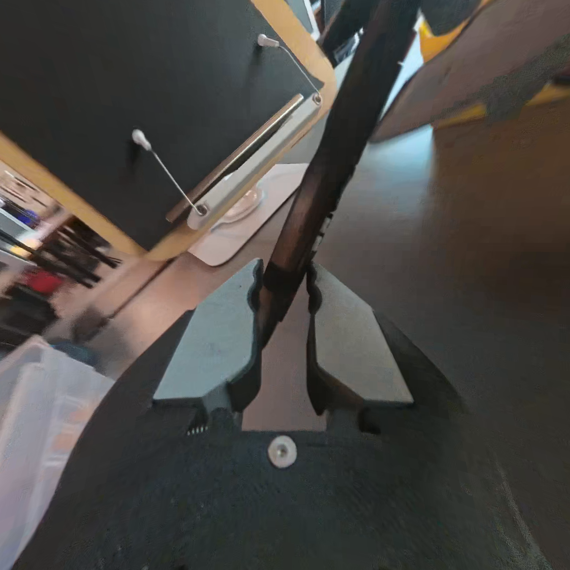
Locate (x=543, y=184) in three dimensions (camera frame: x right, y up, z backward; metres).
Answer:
(0.205, 0.080, -0.189)

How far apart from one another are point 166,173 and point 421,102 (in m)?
0.227

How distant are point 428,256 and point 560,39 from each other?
145 mm

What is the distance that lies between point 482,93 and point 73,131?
0.294 meters

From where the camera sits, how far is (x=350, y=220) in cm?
26.7

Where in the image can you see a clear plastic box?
(37,432)

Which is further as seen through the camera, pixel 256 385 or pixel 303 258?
pixel 303 258

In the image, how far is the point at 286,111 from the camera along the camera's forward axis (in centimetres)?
27.4

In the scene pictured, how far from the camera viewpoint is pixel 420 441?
0.180ft

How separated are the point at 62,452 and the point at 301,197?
0.685 ft

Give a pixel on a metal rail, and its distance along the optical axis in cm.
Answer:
(253,160), 24.6 cm

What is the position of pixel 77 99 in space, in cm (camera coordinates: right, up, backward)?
(-18.5, 16.5, -21.3)

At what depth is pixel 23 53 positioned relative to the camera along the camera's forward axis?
20.4cm

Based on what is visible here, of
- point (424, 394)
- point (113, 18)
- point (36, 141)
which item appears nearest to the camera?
point (424, 394)

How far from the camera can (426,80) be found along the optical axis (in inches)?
3.24

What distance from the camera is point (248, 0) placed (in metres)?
0.270

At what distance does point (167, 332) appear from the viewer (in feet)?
0.277

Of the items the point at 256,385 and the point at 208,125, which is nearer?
the point at 256,385

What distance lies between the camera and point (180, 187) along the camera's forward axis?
0.781ft

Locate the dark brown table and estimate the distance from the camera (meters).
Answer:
(462, 277), 0.175 meters
